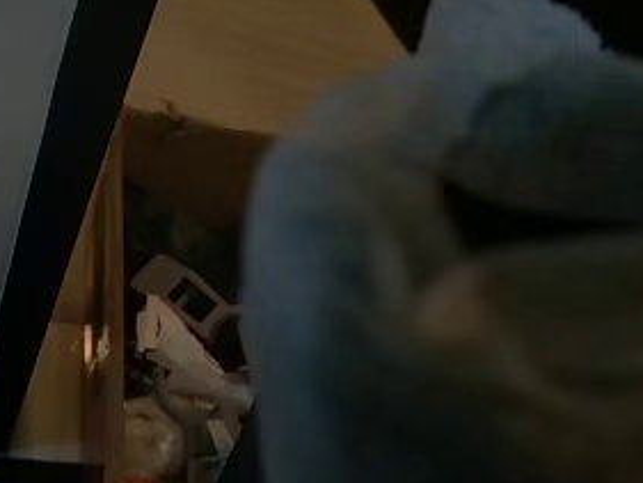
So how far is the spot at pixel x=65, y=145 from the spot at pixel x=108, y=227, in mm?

300 mm.

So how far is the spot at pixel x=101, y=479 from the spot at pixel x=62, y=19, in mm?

345 mm.

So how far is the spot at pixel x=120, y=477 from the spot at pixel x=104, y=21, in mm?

343 mm.

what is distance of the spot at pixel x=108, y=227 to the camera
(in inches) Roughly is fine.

29 in.

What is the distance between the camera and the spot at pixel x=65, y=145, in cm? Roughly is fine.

44 cm.

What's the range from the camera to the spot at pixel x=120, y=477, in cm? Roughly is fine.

61 cm.

